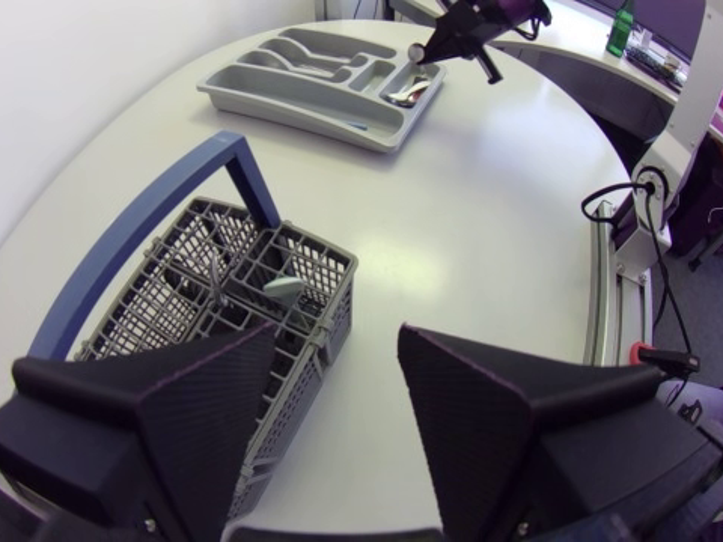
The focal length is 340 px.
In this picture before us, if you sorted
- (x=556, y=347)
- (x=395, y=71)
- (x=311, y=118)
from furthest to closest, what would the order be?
1. (x=395, y=71)
2. (x=311, y=118)
3. (x=556, y=347)

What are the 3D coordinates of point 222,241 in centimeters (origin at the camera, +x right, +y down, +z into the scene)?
(-10.7, -2.2, 24.7)

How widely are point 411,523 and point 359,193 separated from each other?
1.197 ft

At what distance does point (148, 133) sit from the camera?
19.04 inches

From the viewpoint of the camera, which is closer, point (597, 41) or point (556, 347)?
point (556, 347)

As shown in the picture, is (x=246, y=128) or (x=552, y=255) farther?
(x=246, y=128)

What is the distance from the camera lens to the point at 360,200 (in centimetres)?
40.7

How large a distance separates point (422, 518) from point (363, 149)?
0.45m

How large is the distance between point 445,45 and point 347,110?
182 millimetres

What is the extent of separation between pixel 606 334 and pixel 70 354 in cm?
59.5

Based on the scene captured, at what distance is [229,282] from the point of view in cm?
21.1

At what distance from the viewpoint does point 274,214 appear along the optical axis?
226 mm

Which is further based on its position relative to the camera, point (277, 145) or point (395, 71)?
point (395, 71)

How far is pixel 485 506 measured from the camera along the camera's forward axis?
5.4 centimetres

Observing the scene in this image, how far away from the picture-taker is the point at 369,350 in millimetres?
317

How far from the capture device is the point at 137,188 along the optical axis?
41.6 centimetres

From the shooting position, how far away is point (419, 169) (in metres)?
0.44

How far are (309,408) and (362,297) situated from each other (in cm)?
12.2

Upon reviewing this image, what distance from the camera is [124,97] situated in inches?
20.90

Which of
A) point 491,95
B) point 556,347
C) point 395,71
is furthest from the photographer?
point 491,95

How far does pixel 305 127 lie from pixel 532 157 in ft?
1.15

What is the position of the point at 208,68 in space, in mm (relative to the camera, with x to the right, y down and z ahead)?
(-331, -442, 597)

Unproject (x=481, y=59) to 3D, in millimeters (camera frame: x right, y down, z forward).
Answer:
(166, -276, 371)
